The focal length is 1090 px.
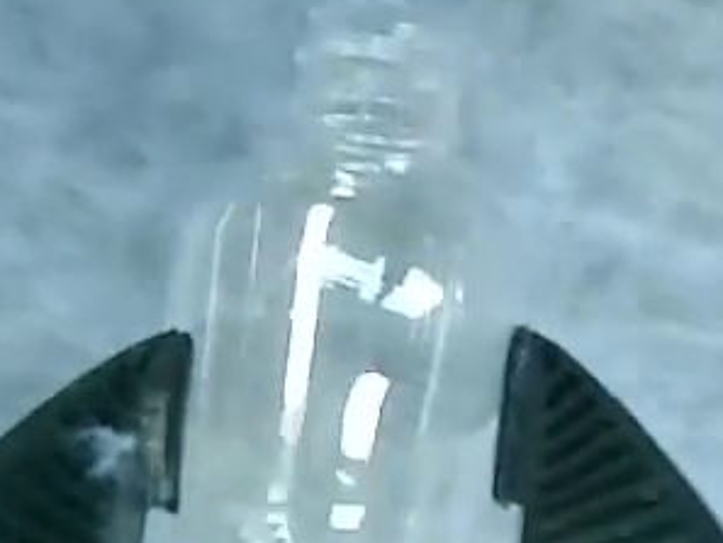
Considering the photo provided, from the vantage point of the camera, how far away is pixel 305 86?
0.13m

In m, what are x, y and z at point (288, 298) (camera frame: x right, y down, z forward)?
(-0.009, 0.003, 0.134)

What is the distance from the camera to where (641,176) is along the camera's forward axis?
0.450 ft

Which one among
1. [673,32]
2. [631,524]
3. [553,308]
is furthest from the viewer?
[553,308]

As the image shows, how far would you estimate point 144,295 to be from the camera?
14.7 cm

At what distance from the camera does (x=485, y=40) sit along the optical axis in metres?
0.13

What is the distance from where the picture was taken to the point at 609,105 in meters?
0.13

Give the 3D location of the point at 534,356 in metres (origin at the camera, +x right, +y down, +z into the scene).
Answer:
(0.019, 0.009, 0.122)

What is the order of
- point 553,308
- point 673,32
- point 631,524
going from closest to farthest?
point 631,524 < point 673,32 < point 553,308

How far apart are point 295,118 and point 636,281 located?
5.0 centimetres

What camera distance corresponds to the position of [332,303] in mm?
134

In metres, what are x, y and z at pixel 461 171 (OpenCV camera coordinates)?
(0.012, -0.012, 0.134)

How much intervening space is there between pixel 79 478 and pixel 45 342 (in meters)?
0.06

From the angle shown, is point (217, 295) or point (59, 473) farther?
point (217, 295)

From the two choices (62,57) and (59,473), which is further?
(62,57)

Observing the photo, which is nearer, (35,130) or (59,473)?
(59,473)

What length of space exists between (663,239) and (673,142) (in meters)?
0.01

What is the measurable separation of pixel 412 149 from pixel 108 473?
0.05 m

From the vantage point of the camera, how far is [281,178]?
0.430ft

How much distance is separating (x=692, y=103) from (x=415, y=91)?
0.03 metres

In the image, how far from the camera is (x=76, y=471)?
10.0 centimetres

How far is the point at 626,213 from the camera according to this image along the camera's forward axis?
0.459 ft

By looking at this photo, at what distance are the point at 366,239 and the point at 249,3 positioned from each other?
3.1 cm
